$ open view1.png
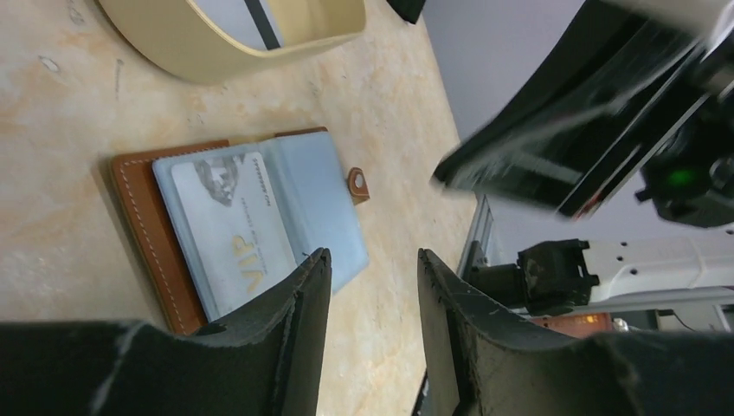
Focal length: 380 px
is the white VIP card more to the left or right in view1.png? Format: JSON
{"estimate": "left"}

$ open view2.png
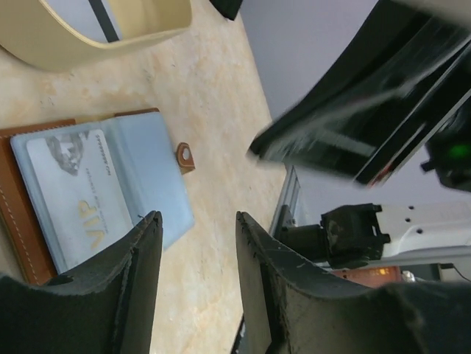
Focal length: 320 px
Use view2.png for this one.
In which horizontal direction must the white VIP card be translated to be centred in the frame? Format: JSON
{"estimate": "right"}

